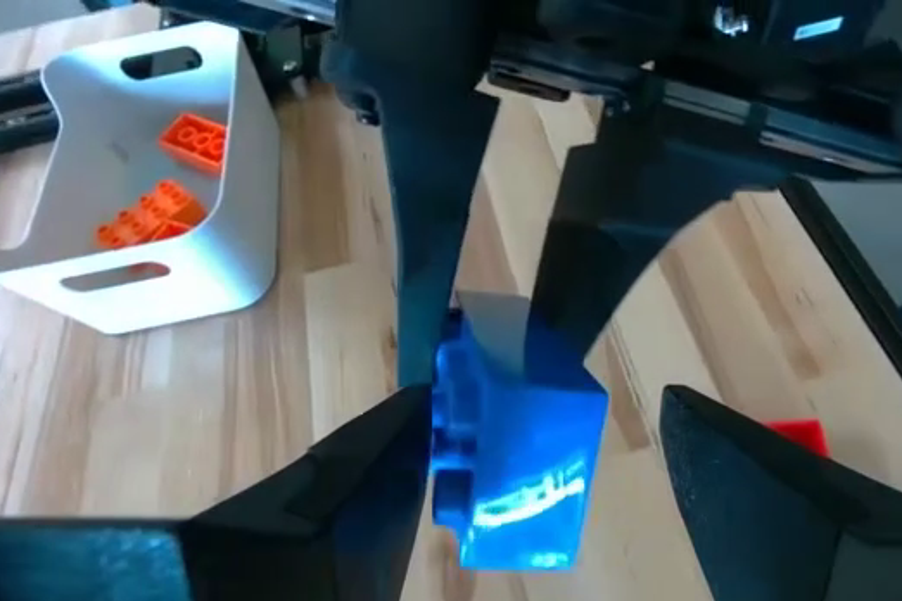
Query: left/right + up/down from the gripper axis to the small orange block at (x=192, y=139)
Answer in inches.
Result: Left: 9.7 in; up: 1.5 in
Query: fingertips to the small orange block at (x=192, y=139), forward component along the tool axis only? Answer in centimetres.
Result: 33.9 cm
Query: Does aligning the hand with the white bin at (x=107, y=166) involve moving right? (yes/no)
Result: No
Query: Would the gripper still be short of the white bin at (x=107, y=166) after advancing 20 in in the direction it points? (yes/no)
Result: No
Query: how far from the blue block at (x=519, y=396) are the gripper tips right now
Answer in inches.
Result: 0.5 in
